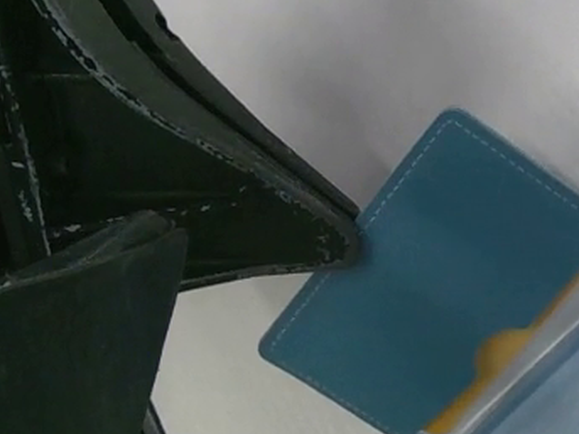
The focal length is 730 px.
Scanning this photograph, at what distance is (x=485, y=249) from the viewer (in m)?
0.202

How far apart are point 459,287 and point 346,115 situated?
97 millimetres

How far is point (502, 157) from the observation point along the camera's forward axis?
19.1 centimetres

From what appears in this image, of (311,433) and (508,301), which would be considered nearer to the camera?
(508,301)

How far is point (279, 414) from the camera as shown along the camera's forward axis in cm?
30.0

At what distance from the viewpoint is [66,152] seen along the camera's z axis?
0.192m

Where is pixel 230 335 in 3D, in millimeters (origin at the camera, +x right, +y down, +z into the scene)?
(-23, 49, 320)

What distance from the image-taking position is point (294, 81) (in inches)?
11.74

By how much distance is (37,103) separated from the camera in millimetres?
180

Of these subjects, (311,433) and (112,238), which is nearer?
(112,238)

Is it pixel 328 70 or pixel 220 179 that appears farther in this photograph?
pixel 328 70

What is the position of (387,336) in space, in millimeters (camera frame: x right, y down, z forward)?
(30, 35, 219)

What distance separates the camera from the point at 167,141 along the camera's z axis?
19.0 centimetres

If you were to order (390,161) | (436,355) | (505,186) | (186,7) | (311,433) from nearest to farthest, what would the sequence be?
(505,186)
(436,355)
(390,161)
(311,433)
(186,7)

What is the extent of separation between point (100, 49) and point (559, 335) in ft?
0.493

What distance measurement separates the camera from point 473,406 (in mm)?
227

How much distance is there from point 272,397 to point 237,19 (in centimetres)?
16.1

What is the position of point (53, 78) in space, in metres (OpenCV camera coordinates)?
(-0.055, -0.033, 0.179)

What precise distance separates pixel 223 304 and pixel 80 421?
0.690 feet

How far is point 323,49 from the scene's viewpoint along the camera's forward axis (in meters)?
0.288

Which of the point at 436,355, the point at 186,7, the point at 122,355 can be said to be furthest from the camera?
the point at 186,7

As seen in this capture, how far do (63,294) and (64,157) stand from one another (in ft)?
0.304
